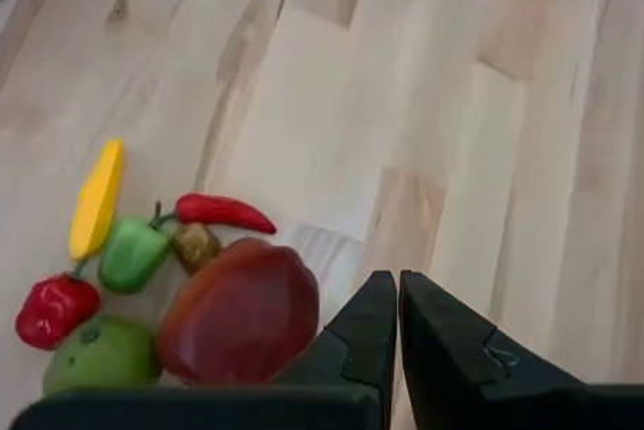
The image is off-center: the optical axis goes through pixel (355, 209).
> Compute the position of the red chili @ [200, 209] relative to the camera in mm. Axis convention: x right, y down, z forward.
(-81, 0, 241)
> so where's the red apple relative to the camera? x, y, z please, in mm, axes x right, y down, z forward.
(-47, 46, 192)
